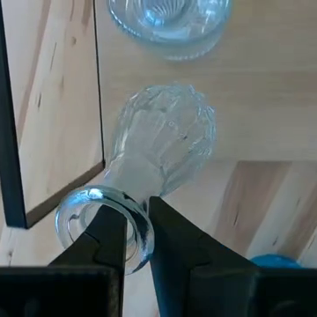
Measured from the camera, the farther of the spot at column 25, row 135 and the spot at column 215, row 68 is the spot at column 25, row 135.
The range from the camera to the spot at column 309, row 157 is 23.4 cm.
Between the spot at column 14, row 225 and the spot at column 242, row 23, the one that comes first in depth is the spot at column 14, row 225.
Measured from the camera, the farther of the spot at column 162, row 24 and the spot at column 11, row 125 is the spot at column 162, row 24.
